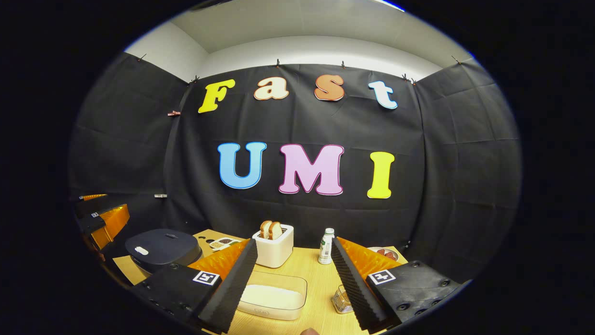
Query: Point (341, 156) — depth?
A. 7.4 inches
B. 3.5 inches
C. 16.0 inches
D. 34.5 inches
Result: D
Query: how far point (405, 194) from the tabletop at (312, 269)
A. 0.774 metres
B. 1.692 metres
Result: A
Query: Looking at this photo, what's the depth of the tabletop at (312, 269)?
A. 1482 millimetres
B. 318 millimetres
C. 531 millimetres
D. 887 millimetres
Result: C
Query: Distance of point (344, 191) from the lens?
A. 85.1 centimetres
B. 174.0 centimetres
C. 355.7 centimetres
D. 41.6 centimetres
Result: A
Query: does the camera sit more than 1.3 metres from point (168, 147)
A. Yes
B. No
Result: B
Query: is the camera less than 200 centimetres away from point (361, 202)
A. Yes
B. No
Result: A
